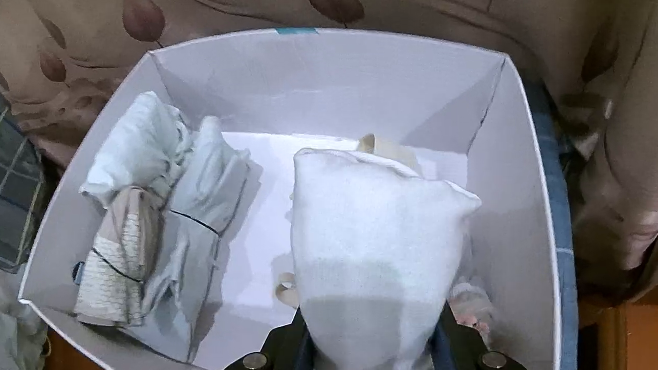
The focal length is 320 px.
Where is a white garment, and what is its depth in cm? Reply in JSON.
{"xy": [376, 234], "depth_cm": 8.4}
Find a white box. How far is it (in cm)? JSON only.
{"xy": [283, 90], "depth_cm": 23.9}
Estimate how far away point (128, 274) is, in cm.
15.9
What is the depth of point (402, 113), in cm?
24.8
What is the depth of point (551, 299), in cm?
11.3
